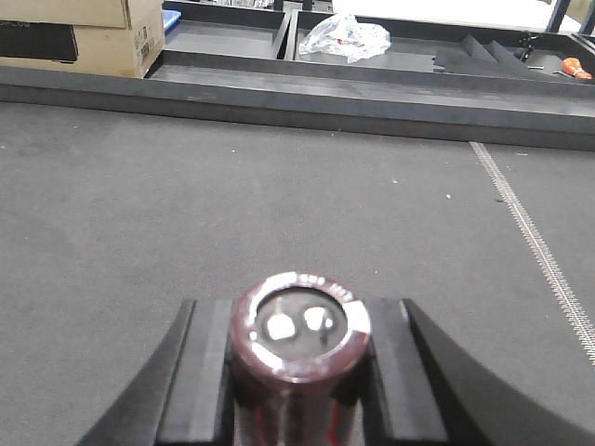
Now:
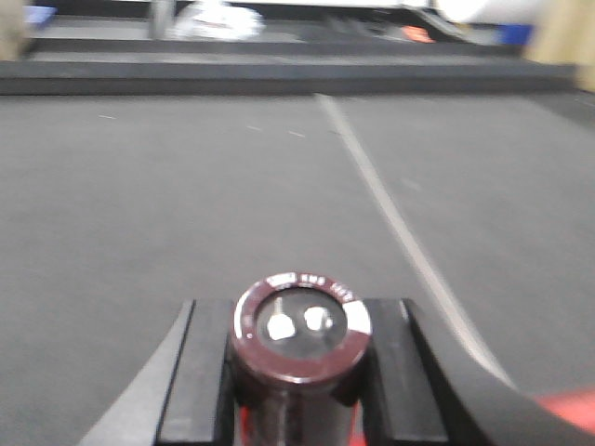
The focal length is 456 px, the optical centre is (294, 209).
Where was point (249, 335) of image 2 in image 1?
moved
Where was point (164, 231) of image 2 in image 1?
[154, 253]
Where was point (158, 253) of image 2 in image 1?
[149, 277]
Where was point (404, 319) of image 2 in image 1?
on the gripper
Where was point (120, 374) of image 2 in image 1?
hidden
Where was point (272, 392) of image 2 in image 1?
on the gripper
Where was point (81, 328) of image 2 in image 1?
[69, 367]
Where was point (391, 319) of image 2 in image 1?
on the gripper
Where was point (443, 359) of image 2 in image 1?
on the gripper
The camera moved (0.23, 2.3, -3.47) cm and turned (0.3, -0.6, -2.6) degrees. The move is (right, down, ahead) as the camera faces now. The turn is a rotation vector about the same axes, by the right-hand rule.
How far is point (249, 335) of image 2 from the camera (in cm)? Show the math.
In image 1: it moved, so can't triangulate
Depth ≈ 9.4 cm
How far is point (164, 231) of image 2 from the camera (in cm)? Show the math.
In image 1: (154, 253)
Lens distortion: small
Without the rotation = (154, 253) rotated by (-0.3, 0.6, 2.6) degrees = (157, 249)
Disparity in y = 249 - 231 = 18 px
Pixels from centre = 249 - 209 = 40 px
Depth = (focal length * move down - pixels from centre * move ahead) / disparity = (456 * 2.3 - 40 * (-3.47)) / 18 = (1048.8 - (-138.8)) / 18 = 1187.6 / 18 = 66.0 cm
